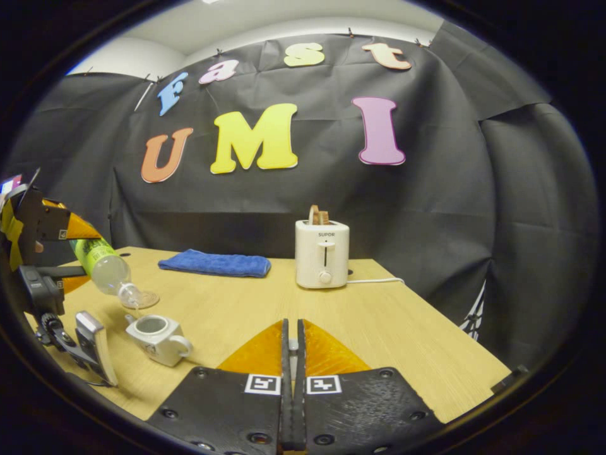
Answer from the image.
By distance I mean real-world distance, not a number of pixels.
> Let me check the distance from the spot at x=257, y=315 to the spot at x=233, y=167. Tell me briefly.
Approximately 23.9 inches.
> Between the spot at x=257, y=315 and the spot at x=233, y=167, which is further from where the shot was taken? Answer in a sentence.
The spot at x=233, y=167 lies farther out.
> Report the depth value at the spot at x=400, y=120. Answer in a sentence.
I'd estimate 21.4 inches.
